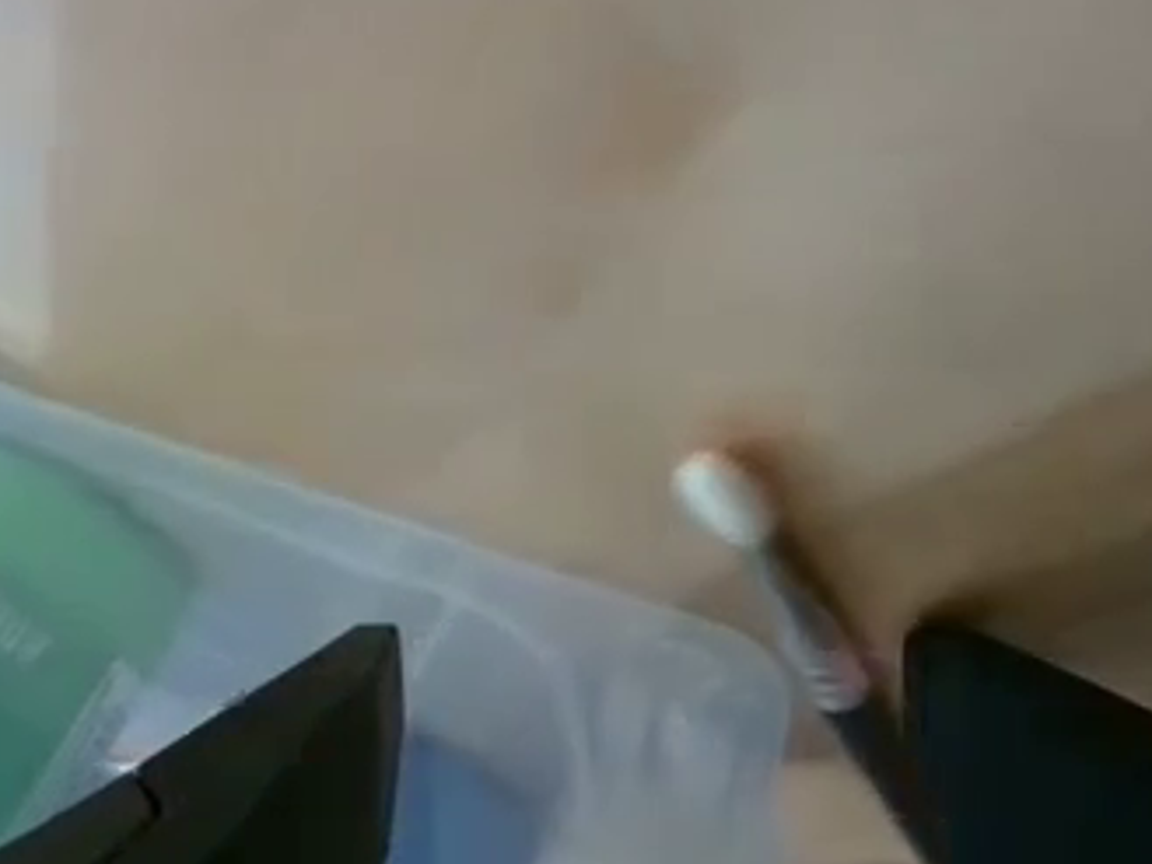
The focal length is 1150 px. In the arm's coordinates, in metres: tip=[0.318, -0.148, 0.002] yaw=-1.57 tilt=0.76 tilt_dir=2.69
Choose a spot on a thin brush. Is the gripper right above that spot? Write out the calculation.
Thin brush: pixel (824, 652)
Going straight down, the gripper lands at: (726, 580)
Offset right in the picture ≈ 0.012 m
Offset up in the picture ≈ -0.003 m
Picture right, in the arm's axes = (cos(yaw), sin(yaw)) = (cos(-1.57), sin(-1.57)) = (0.001, -1.000)
Picture up, in the arm's axes = (-sin(yaw), cos(yaw)) = (1.000, 0.001)
Move = offset right × picture right + offset up × picture up = 0.012 × (0.001, -1.000) + (-0.003) × (1.000, 0.001) = (-0.003, -0.012) m
Target = tip + move = (0.318, -0.148) + (-0.003, -0.012) = (0.315, -0.160) m
Length of the move = √((-0.003)² + (-0.012)²) = 0.012 m
Lined up (within 0.02 m)? 0.012 < 0.02, so yes
